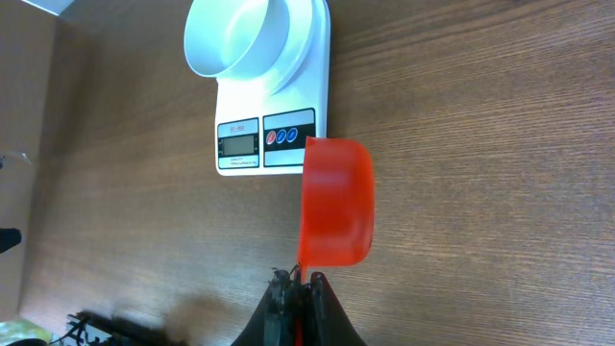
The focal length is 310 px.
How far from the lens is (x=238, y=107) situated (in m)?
0.363

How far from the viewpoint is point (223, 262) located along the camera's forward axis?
38.0cm

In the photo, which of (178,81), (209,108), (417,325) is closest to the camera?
(417,325)

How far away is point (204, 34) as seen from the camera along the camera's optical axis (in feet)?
1.129

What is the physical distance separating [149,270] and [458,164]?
44.7 cm

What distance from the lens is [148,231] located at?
1.578ft

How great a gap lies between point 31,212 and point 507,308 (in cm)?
103.1

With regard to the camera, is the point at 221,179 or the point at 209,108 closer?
the point at 221,179

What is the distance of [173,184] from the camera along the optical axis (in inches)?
18.03

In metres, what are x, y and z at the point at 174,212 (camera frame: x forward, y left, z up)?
(0.449, 0.188, -0.058)

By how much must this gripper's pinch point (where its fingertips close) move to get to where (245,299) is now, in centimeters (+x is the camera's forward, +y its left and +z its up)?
(25.8, 6.7, -10.9)

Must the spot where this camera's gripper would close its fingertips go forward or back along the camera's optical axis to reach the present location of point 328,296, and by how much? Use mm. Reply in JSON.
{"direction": "back", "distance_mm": 20}

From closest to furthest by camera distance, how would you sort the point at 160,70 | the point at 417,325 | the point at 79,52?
the point at 417,325 < the point at 160,70 < the point at 79,52

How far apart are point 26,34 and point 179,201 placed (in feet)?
2.606

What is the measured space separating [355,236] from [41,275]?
2.947 ft

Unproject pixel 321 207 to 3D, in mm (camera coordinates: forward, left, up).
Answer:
(96, -5, -11)

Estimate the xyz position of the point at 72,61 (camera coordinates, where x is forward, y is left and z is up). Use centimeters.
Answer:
(77.1, 58.0, 27.6)

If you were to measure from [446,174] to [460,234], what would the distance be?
0.048m

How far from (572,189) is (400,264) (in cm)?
13.0

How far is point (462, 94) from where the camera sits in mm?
249

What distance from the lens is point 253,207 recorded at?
0.363 meters

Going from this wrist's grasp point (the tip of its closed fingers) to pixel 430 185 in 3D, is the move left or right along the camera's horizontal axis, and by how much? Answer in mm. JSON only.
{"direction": "right", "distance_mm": 103}

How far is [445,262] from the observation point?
24.1cm

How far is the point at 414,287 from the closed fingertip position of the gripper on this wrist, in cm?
19.0

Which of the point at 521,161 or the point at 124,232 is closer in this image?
the point at 521,161

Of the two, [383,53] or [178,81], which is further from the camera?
[178,81]

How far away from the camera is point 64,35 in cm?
83.0
